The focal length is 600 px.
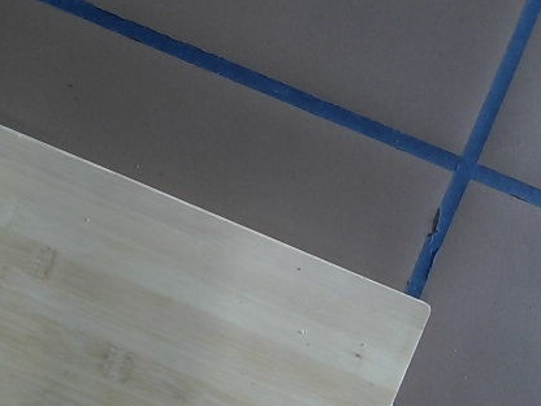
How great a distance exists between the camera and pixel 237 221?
368 millimetres

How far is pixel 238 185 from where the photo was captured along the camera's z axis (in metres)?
0.369

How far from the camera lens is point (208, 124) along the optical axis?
37.1 centimetres

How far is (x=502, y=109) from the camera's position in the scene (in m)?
0.374

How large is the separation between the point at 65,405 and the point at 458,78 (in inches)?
12.11

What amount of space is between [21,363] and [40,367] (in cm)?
1.2

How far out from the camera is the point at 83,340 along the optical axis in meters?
0.351

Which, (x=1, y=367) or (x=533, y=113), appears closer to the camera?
(x=1, y=367)

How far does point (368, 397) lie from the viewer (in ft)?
1.156

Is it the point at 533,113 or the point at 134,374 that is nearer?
the point at 134,374

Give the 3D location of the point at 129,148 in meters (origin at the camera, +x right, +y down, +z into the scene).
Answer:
(-0.085, -0.032, 0.369)

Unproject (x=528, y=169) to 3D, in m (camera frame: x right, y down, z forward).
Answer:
(0.160, -0.020, 0.372)

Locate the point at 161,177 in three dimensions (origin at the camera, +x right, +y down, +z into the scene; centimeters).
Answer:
(-6.6, -1.5, 36.9)

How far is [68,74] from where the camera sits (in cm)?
37.1

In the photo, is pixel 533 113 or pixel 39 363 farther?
pixel 533 113

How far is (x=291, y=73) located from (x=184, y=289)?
14.6cm

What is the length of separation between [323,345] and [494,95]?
186mm

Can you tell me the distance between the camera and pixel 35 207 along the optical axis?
1.164ft

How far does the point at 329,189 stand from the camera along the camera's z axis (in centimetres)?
37.0

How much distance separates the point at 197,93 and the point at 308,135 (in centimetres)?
7.3

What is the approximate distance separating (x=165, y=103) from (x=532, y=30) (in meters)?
0.230
